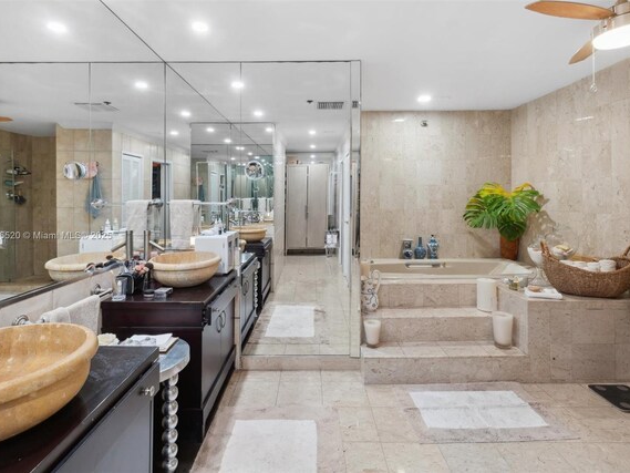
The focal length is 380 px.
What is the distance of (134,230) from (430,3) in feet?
7.61

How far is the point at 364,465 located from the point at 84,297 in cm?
178

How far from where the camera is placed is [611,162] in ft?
10.5

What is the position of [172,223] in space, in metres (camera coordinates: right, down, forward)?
(-1.12, -0.10, 2.99)

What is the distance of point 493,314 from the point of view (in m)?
3.25

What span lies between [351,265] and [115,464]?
8.19 feet

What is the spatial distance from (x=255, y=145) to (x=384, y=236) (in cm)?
201

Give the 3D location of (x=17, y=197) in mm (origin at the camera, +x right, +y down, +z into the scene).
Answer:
(-1213, -158, 1569)

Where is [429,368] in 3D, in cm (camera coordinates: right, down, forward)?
(91, 105, 299)

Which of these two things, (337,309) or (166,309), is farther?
(337,309)

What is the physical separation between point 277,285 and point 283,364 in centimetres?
122

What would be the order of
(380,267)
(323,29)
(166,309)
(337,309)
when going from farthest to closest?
(380,267) > (337,309) > (323,29) > (166,309)

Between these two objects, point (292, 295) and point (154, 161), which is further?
point (292, 295)

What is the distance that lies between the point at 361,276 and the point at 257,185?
4.61ft

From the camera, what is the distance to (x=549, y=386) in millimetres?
2914

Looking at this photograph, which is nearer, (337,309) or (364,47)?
(364,47)

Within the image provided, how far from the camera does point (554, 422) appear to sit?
241cm

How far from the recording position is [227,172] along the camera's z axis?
361 centimetres

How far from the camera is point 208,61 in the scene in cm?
309

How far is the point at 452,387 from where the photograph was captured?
9.54 feet

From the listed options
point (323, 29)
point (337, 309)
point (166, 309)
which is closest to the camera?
point (166, 309)

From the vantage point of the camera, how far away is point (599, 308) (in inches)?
115

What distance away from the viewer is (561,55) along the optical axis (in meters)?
3.00
